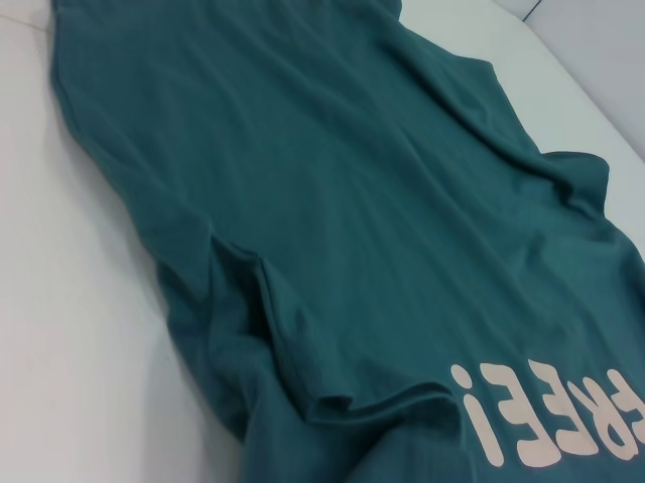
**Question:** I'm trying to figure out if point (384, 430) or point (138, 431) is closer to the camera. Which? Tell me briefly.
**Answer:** Point (138, 431), it seems.

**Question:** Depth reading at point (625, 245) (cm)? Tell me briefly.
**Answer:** Roughly 53.2 cm from the viewpoint.

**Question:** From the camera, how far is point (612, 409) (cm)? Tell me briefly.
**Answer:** 36.5 cm or so.

